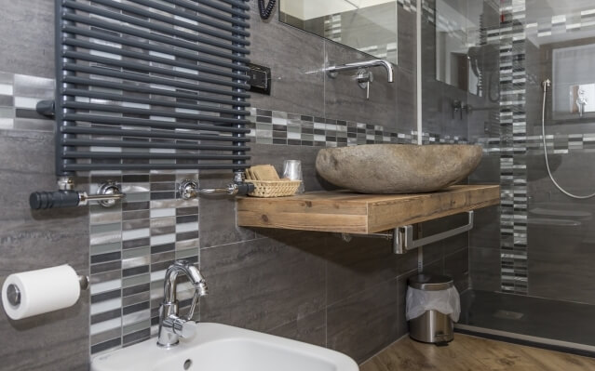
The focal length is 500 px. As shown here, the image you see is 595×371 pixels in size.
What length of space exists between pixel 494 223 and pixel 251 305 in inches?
66.2

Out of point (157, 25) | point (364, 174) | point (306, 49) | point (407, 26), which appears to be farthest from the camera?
point (407, 26)

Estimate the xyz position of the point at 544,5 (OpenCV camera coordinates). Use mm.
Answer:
(1334, -976, 2660)

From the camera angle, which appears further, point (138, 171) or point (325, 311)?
point (325, 311)

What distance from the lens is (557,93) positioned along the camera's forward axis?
261cm

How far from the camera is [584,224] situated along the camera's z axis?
2525 millimetres

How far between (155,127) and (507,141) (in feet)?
6.79

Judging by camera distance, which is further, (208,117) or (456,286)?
(456,286)

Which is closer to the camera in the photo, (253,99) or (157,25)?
(157,25)

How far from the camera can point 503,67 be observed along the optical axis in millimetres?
2727

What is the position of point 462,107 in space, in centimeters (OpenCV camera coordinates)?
(95, -45, 283)

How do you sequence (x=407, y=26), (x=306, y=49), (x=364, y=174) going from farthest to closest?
(x=407, y=26), (x=306, y=49), (x=364, y=174)

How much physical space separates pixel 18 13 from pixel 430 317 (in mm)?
2174

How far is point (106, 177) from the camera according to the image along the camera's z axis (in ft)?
4.15

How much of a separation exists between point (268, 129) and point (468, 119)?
1.53 m

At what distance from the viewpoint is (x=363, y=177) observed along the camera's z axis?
1647mm

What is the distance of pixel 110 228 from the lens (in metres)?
1.28

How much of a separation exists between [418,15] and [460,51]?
0.34 m

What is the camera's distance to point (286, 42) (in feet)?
6.07

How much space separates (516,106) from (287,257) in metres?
1.66

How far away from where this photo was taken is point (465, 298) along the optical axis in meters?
2.75

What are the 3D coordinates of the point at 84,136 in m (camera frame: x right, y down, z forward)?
(-0.50, -0.11, 1.21)

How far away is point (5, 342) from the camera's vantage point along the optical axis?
107 centimetres
